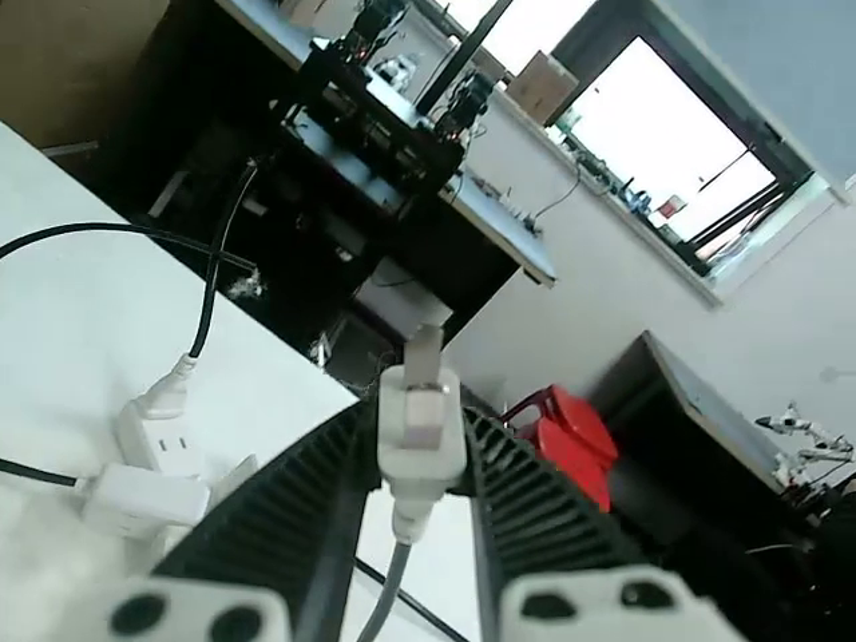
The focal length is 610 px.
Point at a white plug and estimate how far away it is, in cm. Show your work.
Location: (131, 502)
Opposite edges: (136, 536), (150, 471)
Span in pixels = sqrt((150 - 136)^2 + (536 - 471)^2) = 66 px
Physical span: about 3.1 cm
Distance = focal length * physical span / span in pixels = 610 * 3.1 / 66 = 28.7 cm
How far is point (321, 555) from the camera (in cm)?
8.4
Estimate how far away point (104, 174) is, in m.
1.581
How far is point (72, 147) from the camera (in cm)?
142.7
